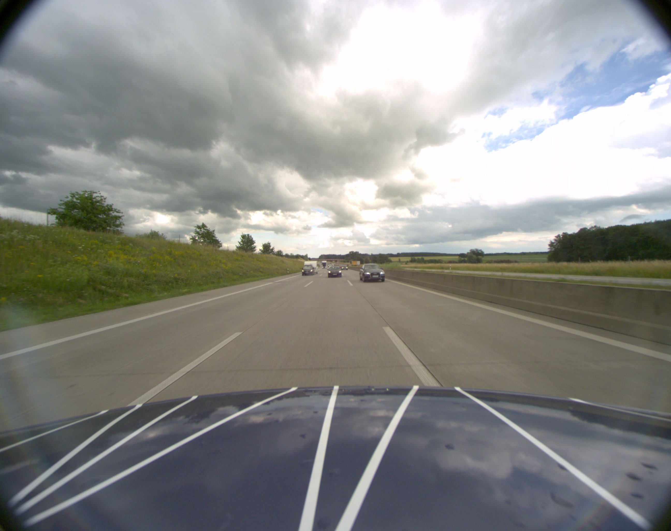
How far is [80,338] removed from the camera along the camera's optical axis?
598 cm

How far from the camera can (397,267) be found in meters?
25.9

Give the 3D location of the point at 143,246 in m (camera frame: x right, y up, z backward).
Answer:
(-19.92, 2.17, -24.33)

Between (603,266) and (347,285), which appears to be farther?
(603,266)

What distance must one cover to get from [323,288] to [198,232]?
43.2 m

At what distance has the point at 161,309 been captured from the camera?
9995 mm

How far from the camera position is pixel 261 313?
8.47 meters

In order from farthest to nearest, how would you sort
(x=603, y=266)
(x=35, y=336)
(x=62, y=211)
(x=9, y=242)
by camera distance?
(x=603, y=266) → (x=62, y=211) → (x=9, y=242) → (x=35, y=336)

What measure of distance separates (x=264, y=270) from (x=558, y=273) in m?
43.2

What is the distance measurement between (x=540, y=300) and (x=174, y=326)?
34.5ft

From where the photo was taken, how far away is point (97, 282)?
13.3 m

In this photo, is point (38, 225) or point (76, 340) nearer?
point (76, 340)

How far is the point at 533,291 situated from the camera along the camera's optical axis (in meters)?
6.79

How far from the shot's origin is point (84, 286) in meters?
12.2

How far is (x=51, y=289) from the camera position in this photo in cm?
1114

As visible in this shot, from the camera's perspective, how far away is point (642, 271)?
21.8m

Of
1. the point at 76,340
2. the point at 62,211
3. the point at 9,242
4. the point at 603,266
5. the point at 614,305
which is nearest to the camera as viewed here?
the point at 614,305

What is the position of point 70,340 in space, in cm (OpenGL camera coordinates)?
(-661, -179, -585)

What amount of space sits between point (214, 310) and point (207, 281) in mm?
16478

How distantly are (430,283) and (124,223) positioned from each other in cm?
3299

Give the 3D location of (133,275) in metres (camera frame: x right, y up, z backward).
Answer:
(-14.18, -0.51, -16.45)

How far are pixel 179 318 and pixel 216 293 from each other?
7.95 metres

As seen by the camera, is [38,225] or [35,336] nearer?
[35,336]
